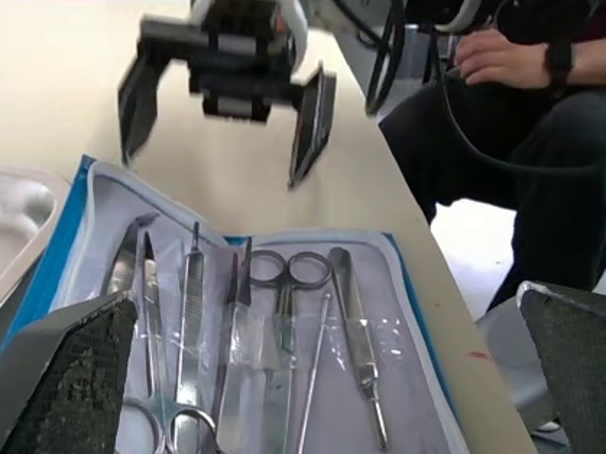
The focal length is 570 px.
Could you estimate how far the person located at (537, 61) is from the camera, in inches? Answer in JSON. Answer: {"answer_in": 32.9}
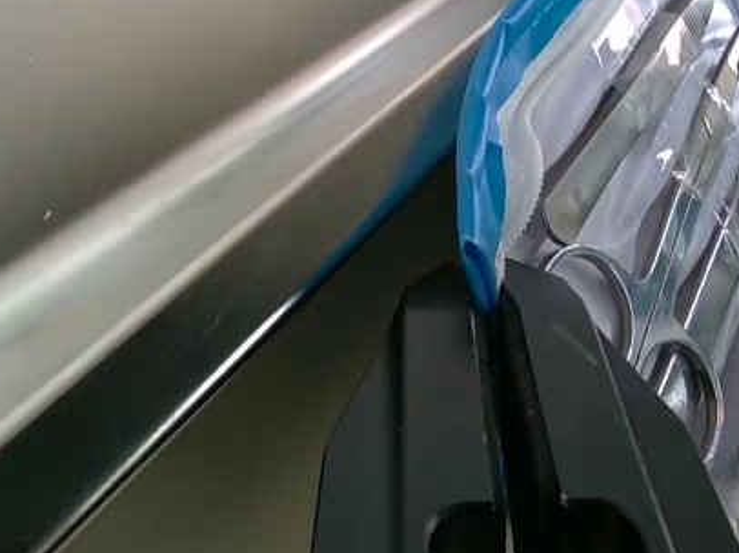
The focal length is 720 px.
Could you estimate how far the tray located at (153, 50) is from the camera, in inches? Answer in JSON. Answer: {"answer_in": 5.1}
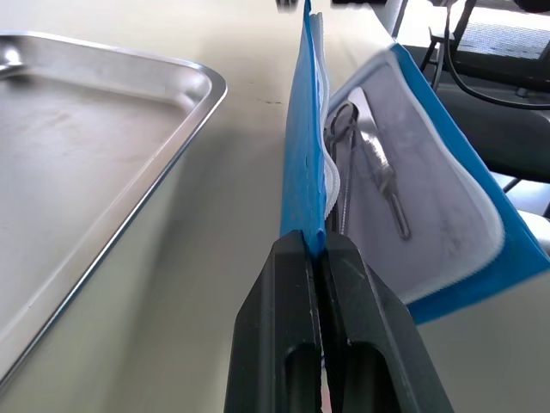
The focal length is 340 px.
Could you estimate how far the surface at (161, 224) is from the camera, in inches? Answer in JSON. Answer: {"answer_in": 7.3}
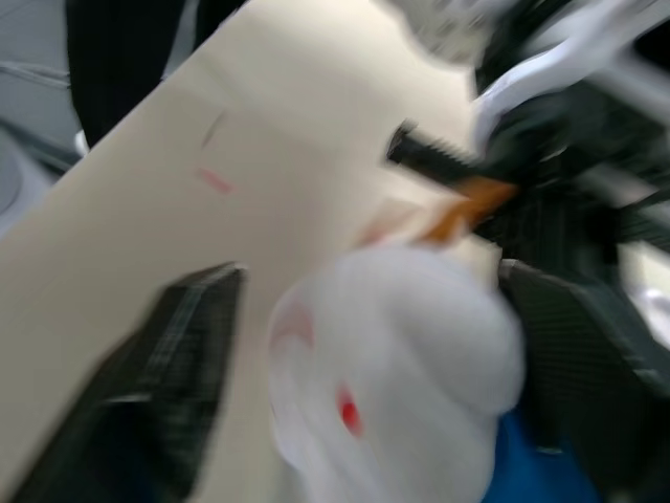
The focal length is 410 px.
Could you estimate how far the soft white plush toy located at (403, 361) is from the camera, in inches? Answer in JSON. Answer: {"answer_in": 3.2}
